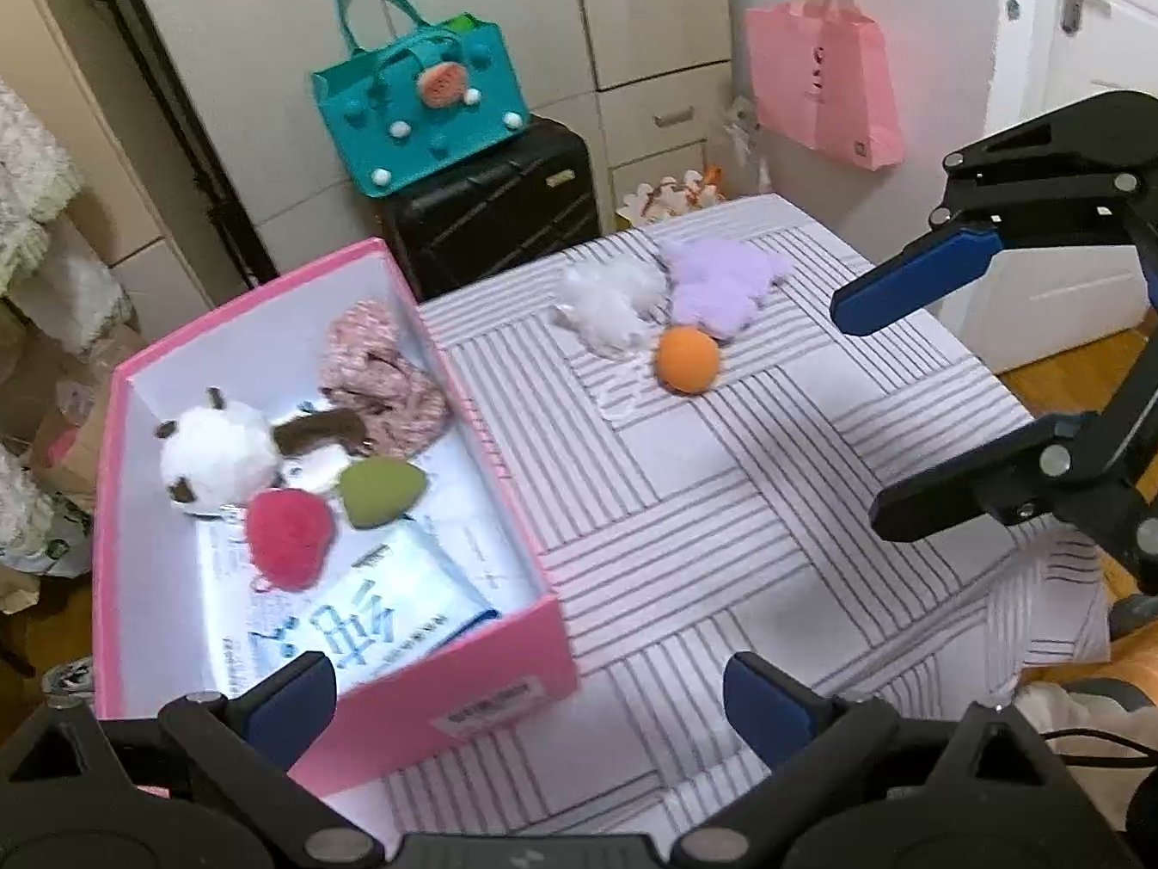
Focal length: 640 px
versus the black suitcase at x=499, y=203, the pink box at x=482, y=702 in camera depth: closer
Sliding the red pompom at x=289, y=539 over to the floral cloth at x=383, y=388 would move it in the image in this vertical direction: up.
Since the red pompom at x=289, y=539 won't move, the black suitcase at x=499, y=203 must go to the left in the image to meet it.
